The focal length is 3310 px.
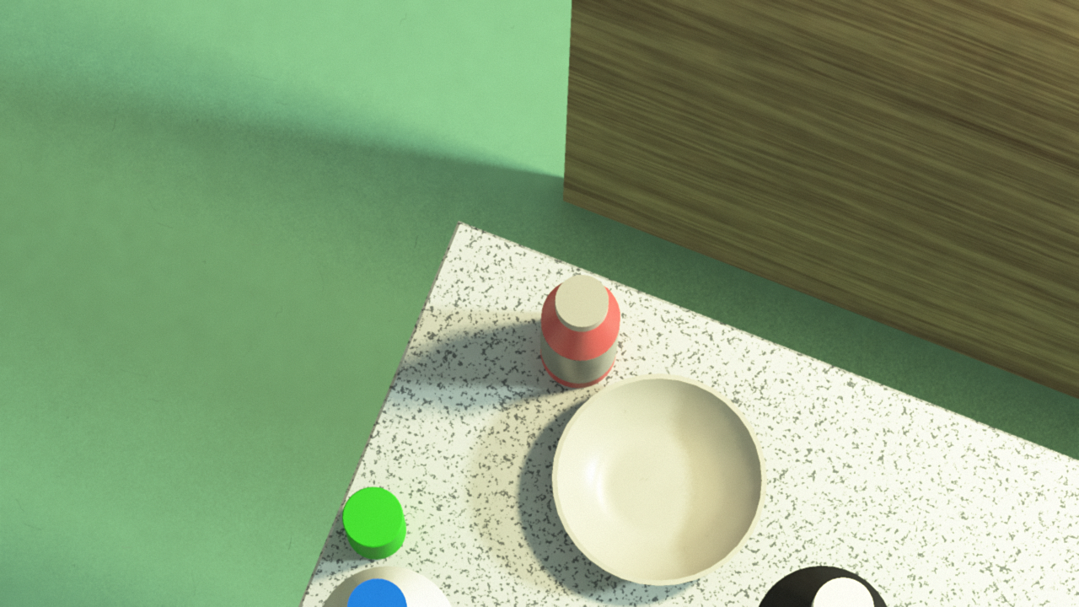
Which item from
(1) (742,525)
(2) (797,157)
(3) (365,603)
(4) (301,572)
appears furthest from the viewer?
(4) (301,572)

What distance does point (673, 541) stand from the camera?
6.416 ft

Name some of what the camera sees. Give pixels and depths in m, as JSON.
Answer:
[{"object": "cylinder", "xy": [374, 523], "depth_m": 1.912}]

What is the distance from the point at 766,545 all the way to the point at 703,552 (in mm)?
41

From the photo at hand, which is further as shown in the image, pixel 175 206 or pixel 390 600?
pixel 175 206

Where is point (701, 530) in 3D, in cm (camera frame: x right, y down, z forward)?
(9.6, 13.4, 195.6)

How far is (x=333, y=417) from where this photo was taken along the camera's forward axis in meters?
2.75

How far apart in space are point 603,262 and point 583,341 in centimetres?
90.2

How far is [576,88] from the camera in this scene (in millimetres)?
2455

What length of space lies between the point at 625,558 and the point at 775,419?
126mm

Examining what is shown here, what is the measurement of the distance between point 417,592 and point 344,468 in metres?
1.00

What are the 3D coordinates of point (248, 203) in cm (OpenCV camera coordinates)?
(-24.5, -8.4, 278.6)

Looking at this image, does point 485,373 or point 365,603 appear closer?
point 365,603

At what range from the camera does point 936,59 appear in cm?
208.5

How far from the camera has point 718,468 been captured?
77.33 inches

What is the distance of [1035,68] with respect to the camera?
2031 mm

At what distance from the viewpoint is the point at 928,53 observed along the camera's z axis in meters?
2.08

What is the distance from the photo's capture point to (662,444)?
1.97m
